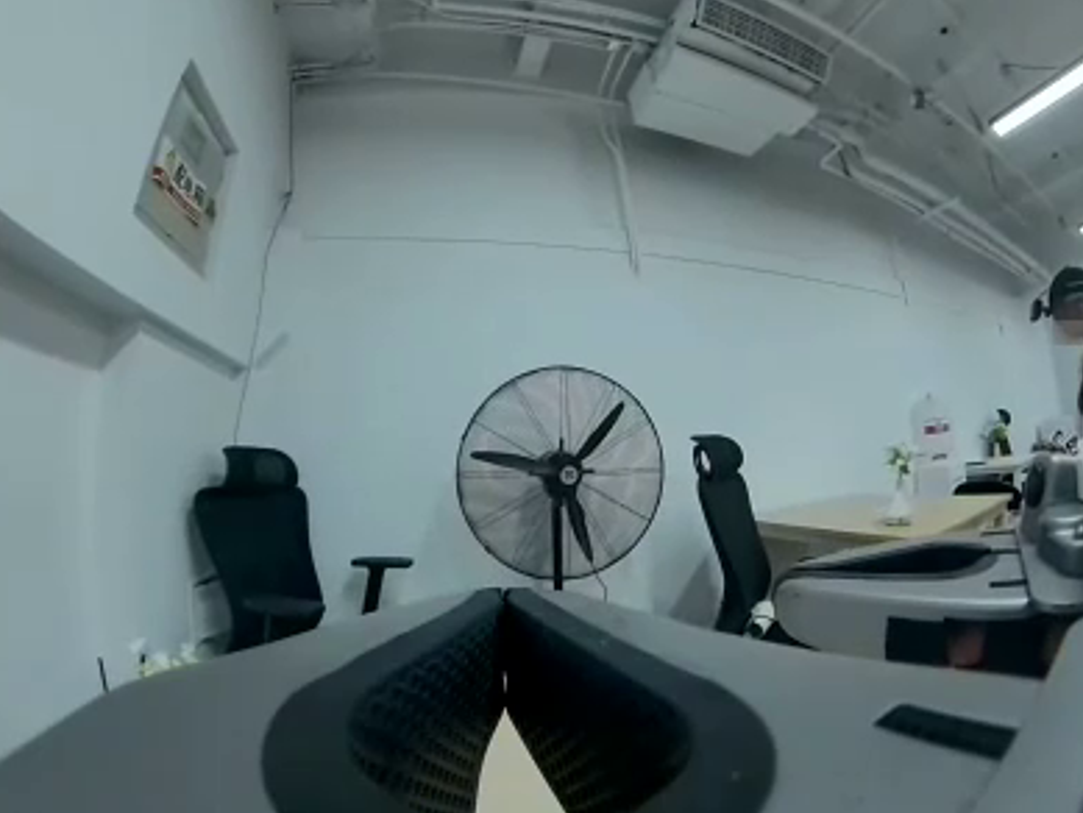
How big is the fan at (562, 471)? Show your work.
Real size: about 78.7 cm
Opposite edges: (486, 547), (634, 400)
Size in pixels = sqrt((634 - 486)^2 + (547 - 400)^2) = 209 px
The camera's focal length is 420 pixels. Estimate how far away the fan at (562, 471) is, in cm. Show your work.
Distance from the camera = focal length * real size / size in pixels = 420 * 78.7 / 209 = 158.2 cm
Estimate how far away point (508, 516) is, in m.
1.51
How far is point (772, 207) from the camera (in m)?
2.45
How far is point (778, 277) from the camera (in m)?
2.35
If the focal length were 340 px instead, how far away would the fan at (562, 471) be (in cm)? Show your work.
Distance from the camera = focal length * real size / size in pixels = 340 * 78.7 / 209 = 128.0 cm
